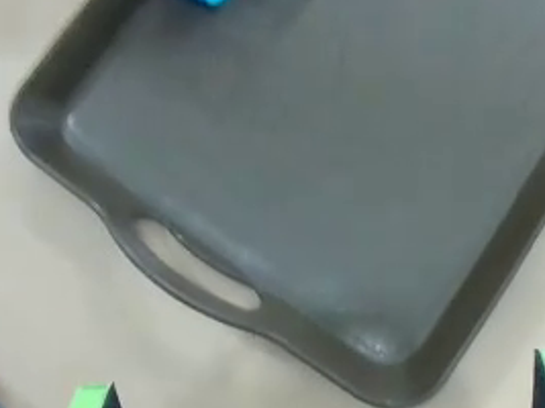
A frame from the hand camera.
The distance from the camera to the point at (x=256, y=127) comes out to 42.2 centimeters.
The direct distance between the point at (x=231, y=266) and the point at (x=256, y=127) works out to 8.1 centimeters.
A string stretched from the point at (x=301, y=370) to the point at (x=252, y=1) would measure 22.0 centimeters.
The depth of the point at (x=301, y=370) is 39.6 centimeters.
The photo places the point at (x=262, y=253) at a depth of 40.8 centimeters.
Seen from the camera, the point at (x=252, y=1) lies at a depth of 43.9 centimeters.
